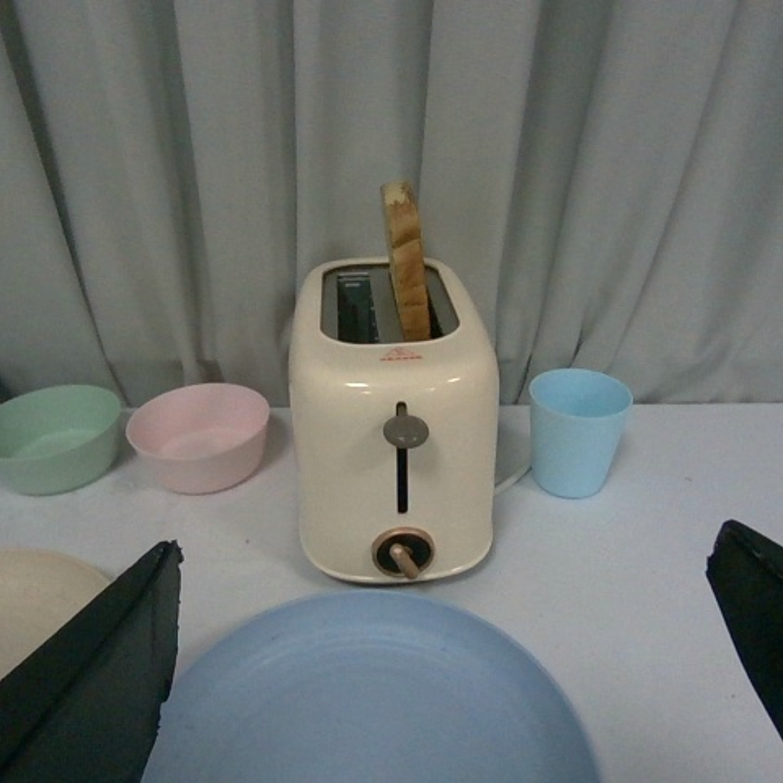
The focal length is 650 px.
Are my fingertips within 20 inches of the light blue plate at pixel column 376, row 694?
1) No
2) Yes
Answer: 2
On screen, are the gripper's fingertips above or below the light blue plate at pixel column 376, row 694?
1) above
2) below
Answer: 1
